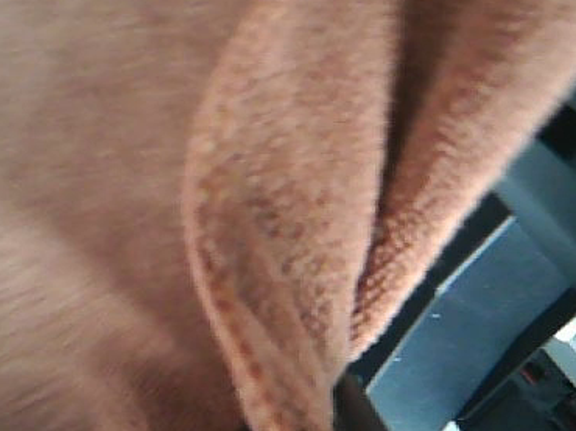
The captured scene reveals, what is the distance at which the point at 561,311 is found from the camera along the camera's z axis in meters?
0.366

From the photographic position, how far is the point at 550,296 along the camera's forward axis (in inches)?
14.47

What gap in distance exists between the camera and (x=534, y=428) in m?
0.372

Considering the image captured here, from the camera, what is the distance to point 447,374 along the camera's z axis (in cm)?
37.4

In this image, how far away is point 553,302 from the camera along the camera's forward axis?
37.0 cm

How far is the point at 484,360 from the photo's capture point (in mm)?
380

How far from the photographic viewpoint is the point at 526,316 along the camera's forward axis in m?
0.371

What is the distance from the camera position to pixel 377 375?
0.355 metres
